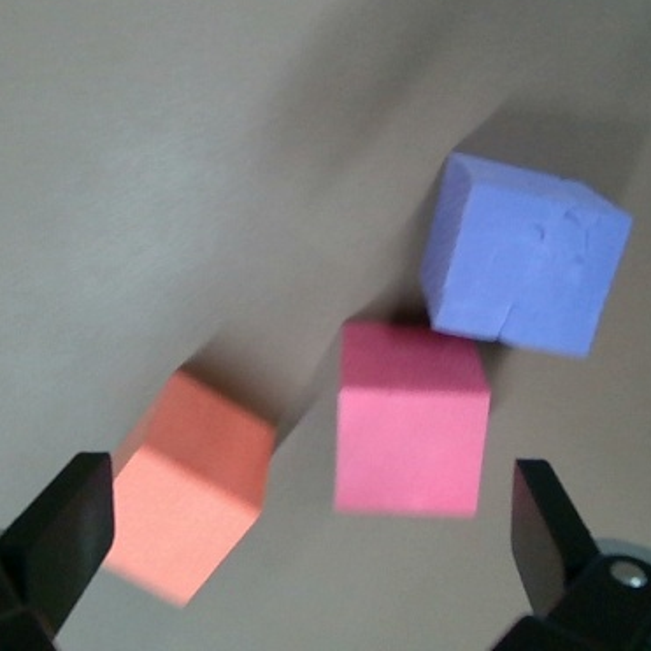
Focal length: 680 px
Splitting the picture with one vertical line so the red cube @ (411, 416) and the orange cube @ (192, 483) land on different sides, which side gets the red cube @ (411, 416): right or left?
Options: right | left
right

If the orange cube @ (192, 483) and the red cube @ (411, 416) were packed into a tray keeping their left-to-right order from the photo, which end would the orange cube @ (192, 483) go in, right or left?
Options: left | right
left

